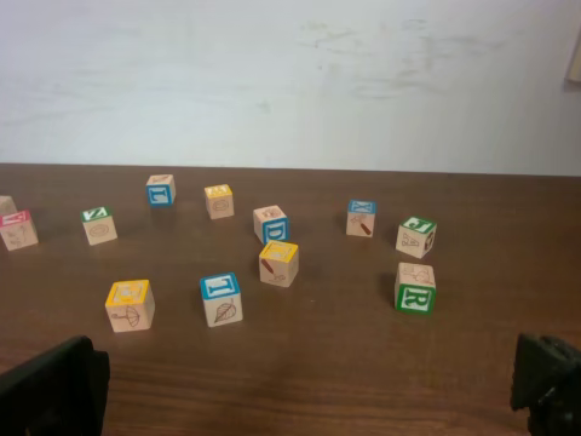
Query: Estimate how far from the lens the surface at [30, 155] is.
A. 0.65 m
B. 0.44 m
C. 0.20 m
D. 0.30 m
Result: A
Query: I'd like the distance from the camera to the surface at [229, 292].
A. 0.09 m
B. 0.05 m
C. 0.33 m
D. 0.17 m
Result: C
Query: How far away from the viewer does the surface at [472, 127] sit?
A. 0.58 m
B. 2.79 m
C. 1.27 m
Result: A
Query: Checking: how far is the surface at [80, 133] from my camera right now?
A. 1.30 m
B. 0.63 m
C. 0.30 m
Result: B
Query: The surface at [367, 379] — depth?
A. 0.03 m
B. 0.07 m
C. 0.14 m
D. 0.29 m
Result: D
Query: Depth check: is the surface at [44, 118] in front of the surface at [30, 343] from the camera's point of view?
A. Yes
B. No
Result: B
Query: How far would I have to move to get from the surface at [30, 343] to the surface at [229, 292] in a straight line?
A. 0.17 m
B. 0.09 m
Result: A
